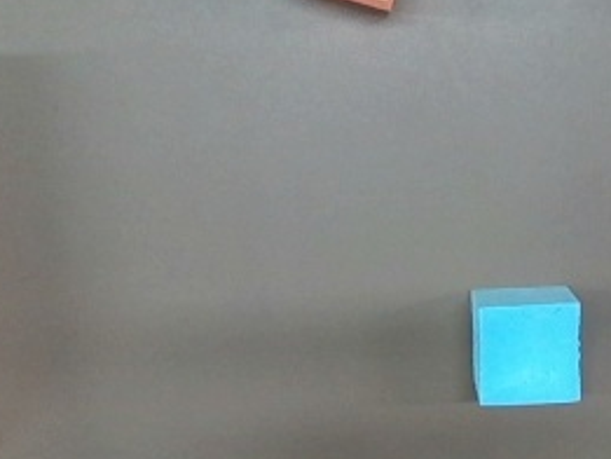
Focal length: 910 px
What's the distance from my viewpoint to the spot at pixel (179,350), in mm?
599

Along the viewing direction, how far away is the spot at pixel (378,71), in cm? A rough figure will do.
56

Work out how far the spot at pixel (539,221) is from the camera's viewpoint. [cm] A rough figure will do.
56

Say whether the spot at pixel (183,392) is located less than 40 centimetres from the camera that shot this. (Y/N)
N

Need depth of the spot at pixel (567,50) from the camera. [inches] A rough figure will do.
22

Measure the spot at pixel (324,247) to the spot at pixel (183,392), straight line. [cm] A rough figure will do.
13

